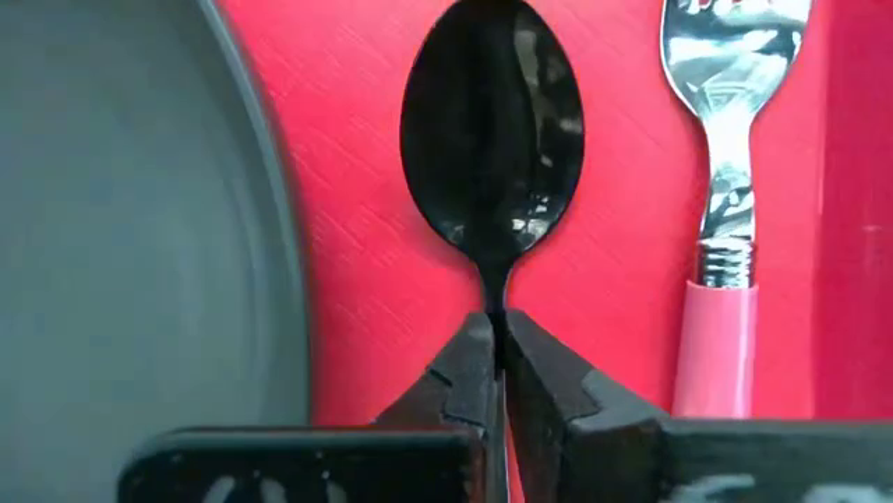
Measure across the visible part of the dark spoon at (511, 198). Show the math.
Real size ≈ 3.6 cm
Endpoints: (415, 198), (569, 198)
Size in the image = 569 − 415 = 154 px
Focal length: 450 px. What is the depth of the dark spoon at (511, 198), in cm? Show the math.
Depth = focal length × real size / size in the image = 450 × 3.6 / 154 = 10.5 cm
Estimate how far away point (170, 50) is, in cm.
12.1
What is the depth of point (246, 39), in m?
0.120
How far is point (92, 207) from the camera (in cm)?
13.5
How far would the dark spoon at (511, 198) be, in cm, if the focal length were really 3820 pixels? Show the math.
Depth = focal length × real size / size in the image = 3820 × 3.6 / 154 = 89.3 cm
